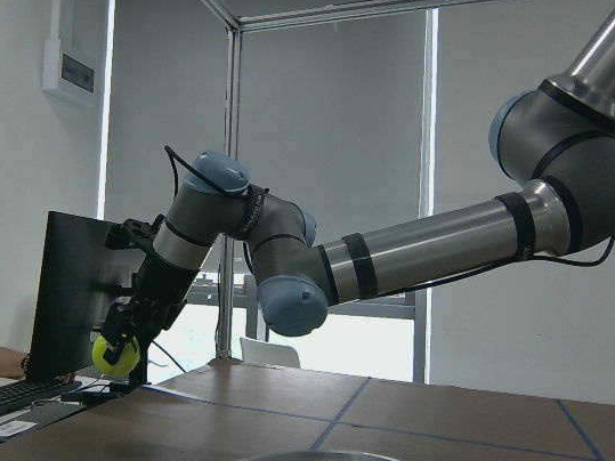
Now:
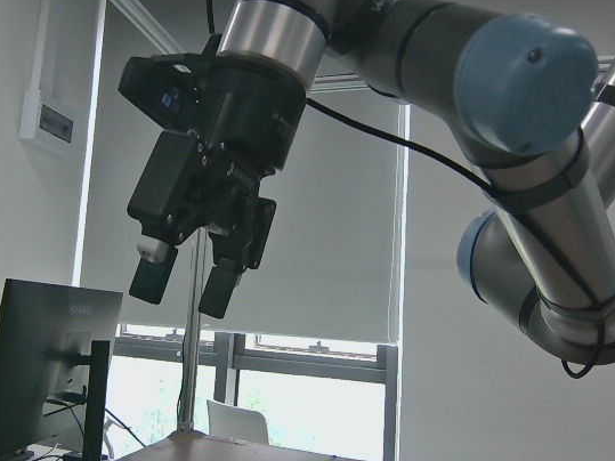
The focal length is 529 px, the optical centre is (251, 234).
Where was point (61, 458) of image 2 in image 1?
[107, 386]
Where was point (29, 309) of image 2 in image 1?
[72, 241]
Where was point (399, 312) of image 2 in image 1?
hidden
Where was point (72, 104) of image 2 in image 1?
[92, 53]
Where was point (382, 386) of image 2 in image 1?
[411, 321]
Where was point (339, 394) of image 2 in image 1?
[368, 330]
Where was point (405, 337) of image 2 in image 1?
hidden
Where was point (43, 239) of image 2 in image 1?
[73, 189]
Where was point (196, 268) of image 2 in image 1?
hidden
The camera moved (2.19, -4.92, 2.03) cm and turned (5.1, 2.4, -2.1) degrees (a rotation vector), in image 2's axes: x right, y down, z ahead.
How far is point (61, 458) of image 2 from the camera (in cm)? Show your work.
In image 1: (107, 386)
Lens distortion: small
Corrected for the turn = (107, 386) rotated by (-5.1, -2.4, 2.1) degrees = (72, 435)
Disparity in y = 435 - 458 = -23 px
Pixels from centre = 435 - 234 = 201 px
Depth = (focal length * move down - pixels from centre * move ahead) / disparity = (529 * (-4.92) - 201 * 2.03) / (-23) = (-2602.68 - 408.03) / (-23) = -3010.71 / (-23) = 130.9 cm
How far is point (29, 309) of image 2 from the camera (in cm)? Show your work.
In image 1: (72, 241)
Lens distortion: small
Corrected for the turn = (72, 241) rotated by (-5.1, -2.4, 2.1) degrees = (45, 282)
Disparity in y = 282 - 309 = -27 px
Pixels from centre = 282 - 234 = 48 px
Depth = (focal length * move down - pixels from centre * move ahead) / disparity = (529 * (-4.92) - 48 * 2.03) / (-27) = (-2602.68 - 97.44) / (-27) = -2700.12 / (-27) = 100.0 cm
